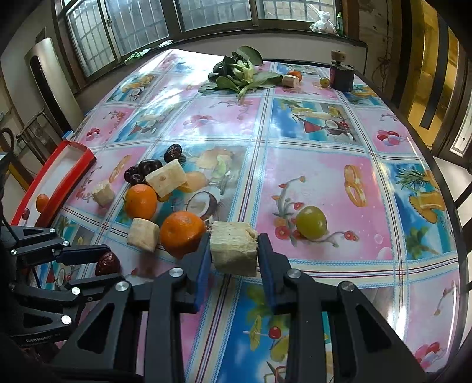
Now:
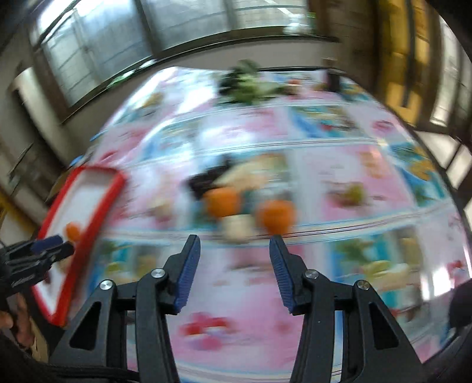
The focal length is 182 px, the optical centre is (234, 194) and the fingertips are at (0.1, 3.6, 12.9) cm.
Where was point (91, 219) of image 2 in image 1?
[54, 194]
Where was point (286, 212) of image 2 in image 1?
[182, 230]
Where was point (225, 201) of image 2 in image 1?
[137, 201]
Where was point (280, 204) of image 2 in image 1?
[183, 218]
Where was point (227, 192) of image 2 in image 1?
[142, 192]
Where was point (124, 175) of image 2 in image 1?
[95, 155]
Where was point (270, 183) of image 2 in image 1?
[210, 187]
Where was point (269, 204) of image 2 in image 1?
[177, 214]
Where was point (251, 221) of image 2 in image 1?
[154, 229]
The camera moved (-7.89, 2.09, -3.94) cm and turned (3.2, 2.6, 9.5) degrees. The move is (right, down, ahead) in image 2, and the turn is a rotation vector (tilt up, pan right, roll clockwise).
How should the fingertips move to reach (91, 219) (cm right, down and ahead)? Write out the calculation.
Same point in image 1: (54, 194)
Lens distortion: too large to triangulate
Depth ≈ 20.6 cm
Right of the camera ≈ -21.1 cm
Down from the camera ≈ 3.7 cm
Offset = (right, down, depth) - fingertips = (-21.1, 3.7, 20.6) - (0.1, 3.6, 12.9) = (-21.2, 0.1, 7.7) cm
Between the fingers? no
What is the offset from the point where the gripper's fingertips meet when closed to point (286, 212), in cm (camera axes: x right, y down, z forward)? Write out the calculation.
Same point in image 1: (182, 230)
Lens distortion: small
Corrected for the turn = (182, 230) rotated by (-3.2, -2.6, -9.5) degrees = (180, 250)
Shift in x = 180 - 286 = -106 px
Pixels from centre = 180 - 234 = -54 px
Depth = (focal length * move right - pixels from centre * move ahead) / shift = (182 * (-7.89) - (-54) * (-3.94)) / (-106) = (-1435.98 - 212.76) / (-106) = -1648.74 / (-106) = 15.6 cm
Right of the camera ≈ 4.6 cm
Down from the camera ≈ 1.7 cm
Offset = (right, down, depth) - fingertips = (4.6, 1.7, 15.6) - (0.1, 3.6, 12.9) = (4.5, -1.9, 2.7) cm
Between the fingers? no
